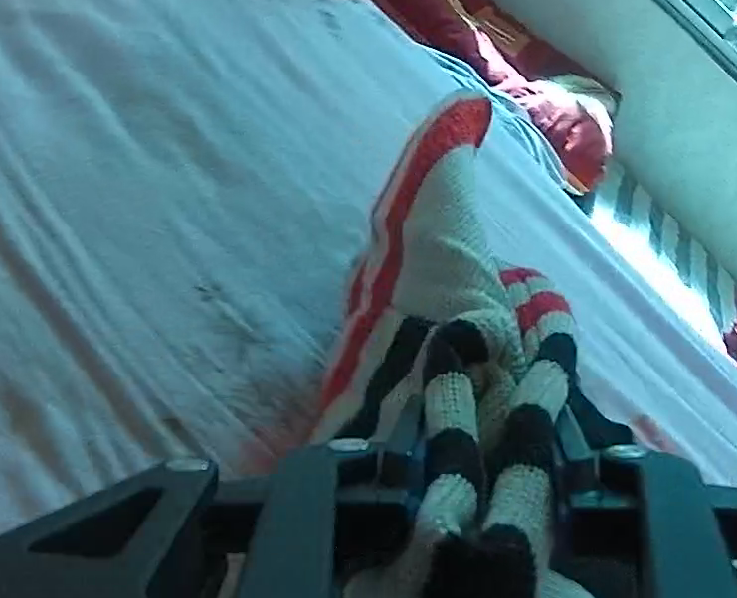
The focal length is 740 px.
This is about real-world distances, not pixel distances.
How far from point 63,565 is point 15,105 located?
26.9cm

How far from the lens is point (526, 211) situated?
0.53m

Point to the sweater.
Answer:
(446, 205)

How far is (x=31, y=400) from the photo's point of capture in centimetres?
21.8

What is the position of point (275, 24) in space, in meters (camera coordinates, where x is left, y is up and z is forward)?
(0.067, 0.182, 0.472)

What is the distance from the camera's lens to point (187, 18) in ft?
1.34

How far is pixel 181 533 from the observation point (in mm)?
85

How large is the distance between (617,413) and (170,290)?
280mm

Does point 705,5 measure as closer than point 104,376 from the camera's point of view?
No

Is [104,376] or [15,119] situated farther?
[15,119]

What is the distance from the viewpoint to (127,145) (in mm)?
320

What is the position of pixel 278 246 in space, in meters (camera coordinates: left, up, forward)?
(0.043, 0.024, 0.349)

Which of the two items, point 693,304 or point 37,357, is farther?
point 693,304

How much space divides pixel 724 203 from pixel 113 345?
6.355 feet

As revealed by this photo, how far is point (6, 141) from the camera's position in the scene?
27.3cm

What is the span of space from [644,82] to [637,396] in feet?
5.22

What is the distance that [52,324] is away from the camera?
0.795 feet

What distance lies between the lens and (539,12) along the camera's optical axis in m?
1.82
